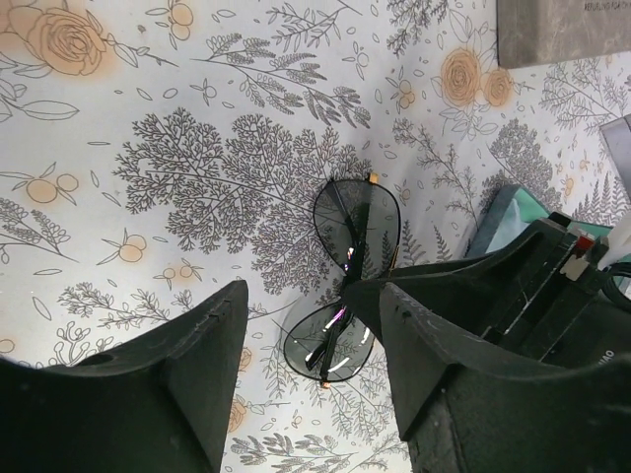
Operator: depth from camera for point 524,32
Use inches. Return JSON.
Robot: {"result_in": 10.3}
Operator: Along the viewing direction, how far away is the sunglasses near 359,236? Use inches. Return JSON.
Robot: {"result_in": 10.4}
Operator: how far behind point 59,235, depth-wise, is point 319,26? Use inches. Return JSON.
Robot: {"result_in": 1.4}
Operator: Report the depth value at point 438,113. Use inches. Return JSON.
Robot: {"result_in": 10.7}
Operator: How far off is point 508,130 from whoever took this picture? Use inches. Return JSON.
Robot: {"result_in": 12.2}
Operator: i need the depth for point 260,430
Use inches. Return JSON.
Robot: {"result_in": 10.3}
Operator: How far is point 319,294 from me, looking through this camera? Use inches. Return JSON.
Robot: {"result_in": 10.2}
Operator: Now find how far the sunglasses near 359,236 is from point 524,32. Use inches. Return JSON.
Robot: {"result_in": 7.1}
